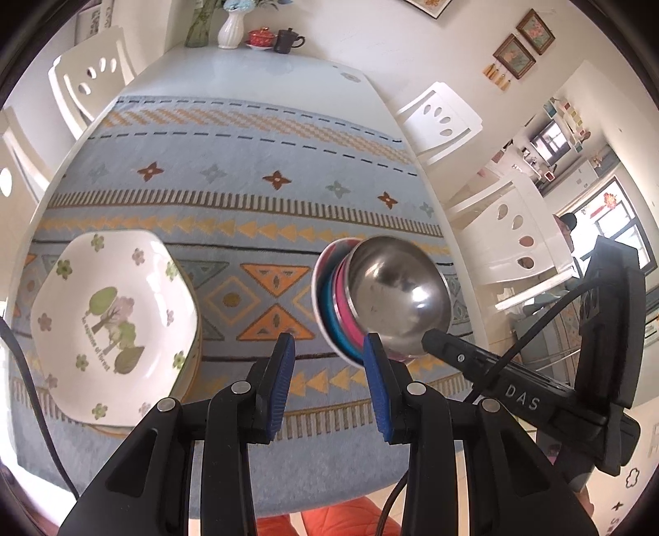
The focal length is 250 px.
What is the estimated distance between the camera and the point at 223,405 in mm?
68

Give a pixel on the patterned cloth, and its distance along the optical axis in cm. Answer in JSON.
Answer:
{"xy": [247, 173], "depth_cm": 34.1}

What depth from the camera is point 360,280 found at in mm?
231

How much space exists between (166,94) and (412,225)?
596mm

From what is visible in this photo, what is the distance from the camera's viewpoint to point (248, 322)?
0.25 metres

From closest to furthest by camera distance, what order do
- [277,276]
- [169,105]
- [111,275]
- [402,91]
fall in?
[111,275] → [277,276] → [169,105] → [402,91]

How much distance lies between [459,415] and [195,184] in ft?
1.21

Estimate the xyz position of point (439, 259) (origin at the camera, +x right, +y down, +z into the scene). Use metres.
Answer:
(0.199, -0.029, 0.416)

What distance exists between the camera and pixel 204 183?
30.6 cm

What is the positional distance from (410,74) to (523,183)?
731 millimetres

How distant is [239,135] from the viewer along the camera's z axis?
373 mm

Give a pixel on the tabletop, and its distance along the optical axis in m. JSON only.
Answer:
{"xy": [255, 66], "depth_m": 0.542}

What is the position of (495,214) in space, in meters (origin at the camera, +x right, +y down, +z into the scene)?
(0.513, -0.187, 0.633)

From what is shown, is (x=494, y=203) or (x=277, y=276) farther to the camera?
(x=494, y=203)

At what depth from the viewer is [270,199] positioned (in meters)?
0.34

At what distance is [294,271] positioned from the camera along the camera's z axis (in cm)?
30.1

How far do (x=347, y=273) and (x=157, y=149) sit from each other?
1.189ft

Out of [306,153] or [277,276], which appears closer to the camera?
[277,276]

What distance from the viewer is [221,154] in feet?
1.11
